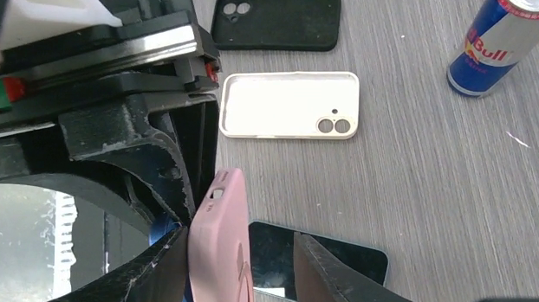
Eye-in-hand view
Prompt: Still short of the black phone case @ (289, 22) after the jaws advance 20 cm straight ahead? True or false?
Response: True.

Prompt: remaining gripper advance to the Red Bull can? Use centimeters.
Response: 18.5 cm or so.

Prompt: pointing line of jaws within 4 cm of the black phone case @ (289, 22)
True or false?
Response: False.

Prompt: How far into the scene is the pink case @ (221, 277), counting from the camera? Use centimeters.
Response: I'd say 15.0 cm.

